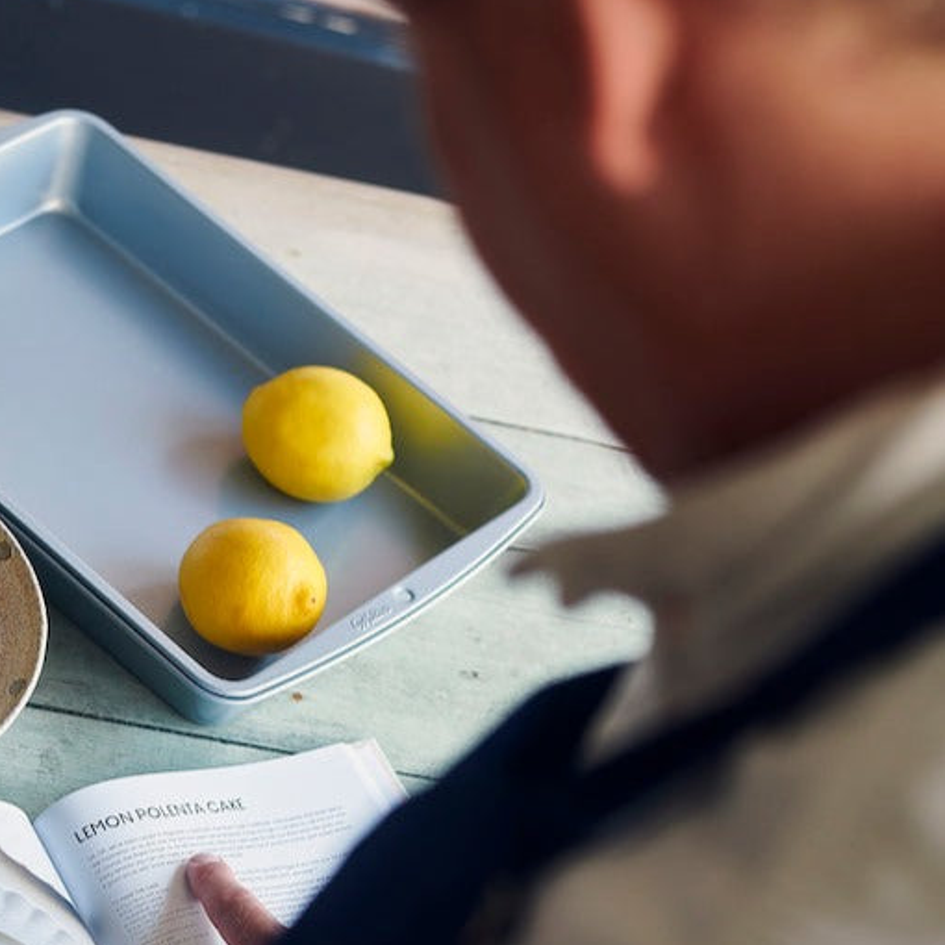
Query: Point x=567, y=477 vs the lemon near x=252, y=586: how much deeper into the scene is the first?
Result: The distance from the camera to point x=567, y=477 exceeds that to the lemon near x=252, y=586 by 0.7 feet.
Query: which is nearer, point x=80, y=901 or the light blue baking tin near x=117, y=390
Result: Between point x=80, y=901 and the light blue baking tin near x=117, y=390, the lens is nearest to point x=80, y=901.
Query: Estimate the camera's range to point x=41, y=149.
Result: The distance from the camera to point x=41, y=149 is 5.2 feet.
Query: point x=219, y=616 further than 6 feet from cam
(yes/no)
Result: No.
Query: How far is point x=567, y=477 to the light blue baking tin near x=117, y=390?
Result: Going straight from point x=567, y=477 to the light blue baking tin near x=117, y=390 covers 0.9 feet.
